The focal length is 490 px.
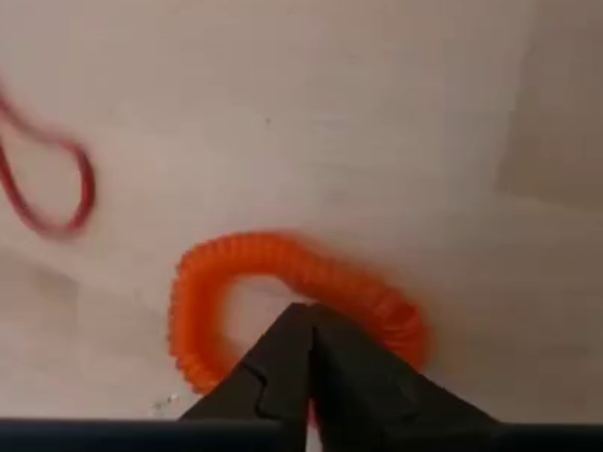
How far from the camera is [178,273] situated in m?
0.122

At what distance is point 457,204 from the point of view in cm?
9.8

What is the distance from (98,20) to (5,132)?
4.9 cm

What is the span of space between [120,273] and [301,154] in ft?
0.205

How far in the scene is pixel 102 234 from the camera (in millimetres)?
133

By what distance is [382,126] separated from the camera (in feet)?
0.336

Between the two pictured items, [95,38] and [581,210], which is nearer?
[581,210]

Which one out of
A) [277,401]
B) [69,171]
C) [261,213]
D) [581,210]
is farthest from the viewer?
[69,171]

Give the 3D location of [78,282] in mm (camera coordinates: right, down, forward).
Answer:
(-66, 17, 138)

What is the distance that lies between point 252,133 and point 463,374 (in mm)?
70

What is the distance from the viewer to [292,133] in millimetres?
110

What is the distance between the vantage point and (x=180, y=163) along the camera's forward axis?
122 mm

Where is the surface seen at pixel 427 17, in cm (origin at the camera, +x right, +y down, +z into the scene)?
(2.5, -4.1, 9.8)

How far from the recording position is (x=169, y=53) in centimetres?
12.1

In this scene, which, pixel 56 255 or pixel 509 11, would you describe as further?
pixel 56 255

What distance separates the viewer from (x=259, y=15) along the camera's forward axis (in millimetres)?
111

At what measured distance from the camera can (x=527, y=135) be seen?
3.64 inches

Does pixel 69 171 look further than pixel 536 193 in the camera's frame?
Yes

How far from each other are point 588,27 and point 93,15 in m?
0.117

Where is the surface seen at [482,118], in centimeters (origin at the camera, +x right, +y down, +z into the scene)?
(3.4, -2.0, 9.5)

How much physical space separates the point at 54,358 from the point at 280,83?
10.8 cm

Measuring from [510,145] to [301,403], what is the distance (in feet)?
0.206

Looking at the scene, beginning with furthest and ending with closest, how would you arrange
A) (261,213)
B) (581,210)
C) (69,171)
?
(69,171) > (261,213) > (581,210)
